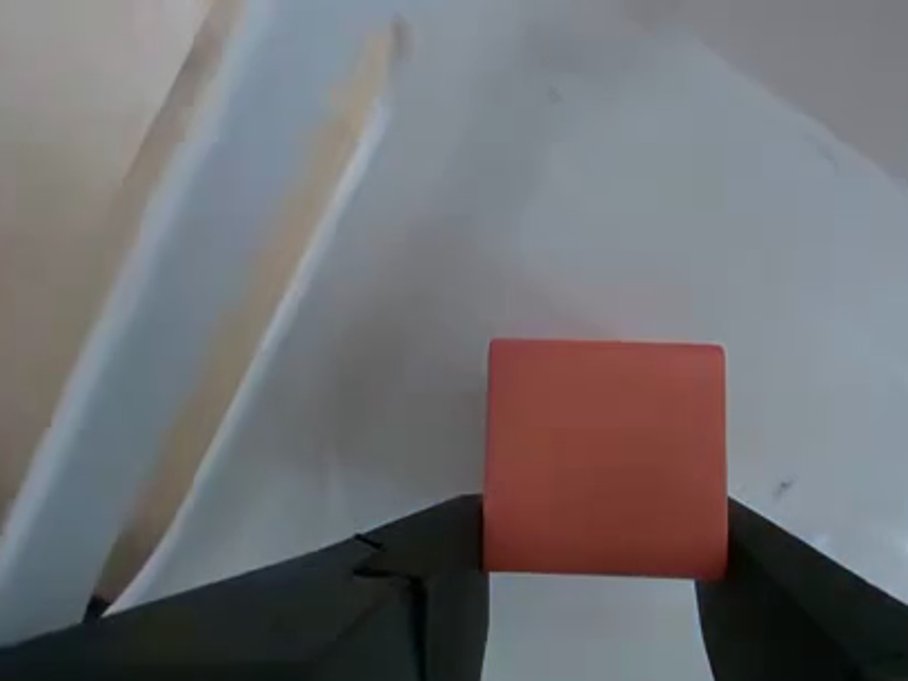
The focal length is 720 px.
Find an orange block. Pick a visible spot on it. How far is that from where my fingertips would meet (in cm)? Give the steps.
Where the fingertips would meet: at (588, 533), depth: about 11.0 cm
Orange block: at (606, 446), depth: about 8.2 cm
Ahead = object depth - fingertip depth = 8.2 - 11.0 = -2.8 cm
Right of the fingertips: about 0.0 cm
Down from the fingertips: about -1.5 cm
Straight-line distance = sqrt(ahead^2 + right^2 + down^2) = sqrt((-2.8)^2 + 0.0^2 + (-1.5)^2) = 3.2 cm
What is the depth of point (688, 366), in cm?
8.2
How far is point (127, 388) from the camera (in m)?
0.112
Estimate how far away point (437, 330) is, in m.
0.121
